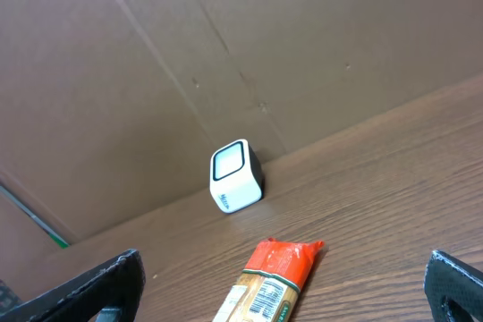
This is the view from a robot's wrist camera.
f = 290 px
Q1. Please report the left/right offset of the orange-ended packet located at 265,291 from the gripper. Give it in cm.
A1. left by 2.0 cm

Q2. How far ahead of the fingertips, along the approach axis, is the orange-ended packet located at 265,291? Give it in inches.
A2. 5.7 in

